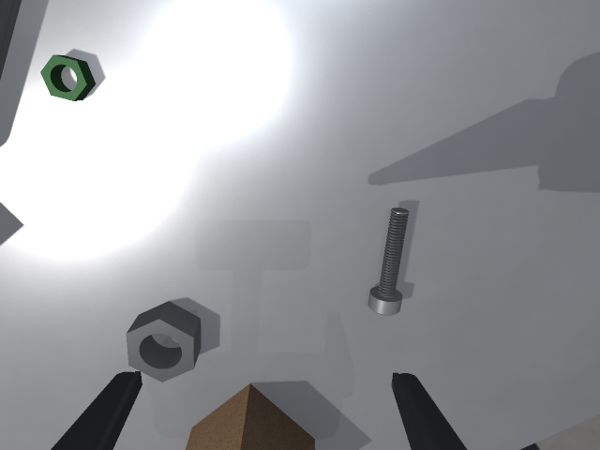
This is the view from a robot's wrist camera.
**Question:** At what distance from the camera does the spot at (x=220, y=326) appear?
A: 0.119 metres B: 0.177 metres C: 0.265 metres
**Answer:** C: 0.265 metres

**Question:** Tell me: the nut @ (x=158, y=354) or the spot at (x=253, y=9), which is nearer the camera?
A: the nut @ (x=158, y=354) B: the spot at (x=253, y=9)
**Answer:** B: the spot at (x=253, y=9)

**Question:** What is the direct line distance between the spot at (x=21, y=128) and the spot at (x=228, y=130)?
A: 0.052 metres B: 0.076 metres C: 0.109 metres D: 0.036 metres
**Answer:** C: 0.109 metres

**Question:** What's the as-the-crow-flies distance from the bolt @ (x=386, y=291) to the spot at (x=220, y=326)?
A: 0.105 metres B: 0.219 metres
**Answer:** A: 0.105 metres

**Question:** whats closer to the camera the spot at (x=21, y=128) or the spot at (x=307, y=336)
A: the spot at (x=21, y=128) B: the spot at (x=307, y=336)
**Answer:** A: the spot at (x=21, y=128)

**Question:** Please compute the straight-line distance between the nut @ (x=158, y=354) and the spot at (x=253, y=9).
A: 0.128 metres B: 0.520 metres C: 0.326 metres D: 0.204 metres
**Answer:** D: 0.204 metres

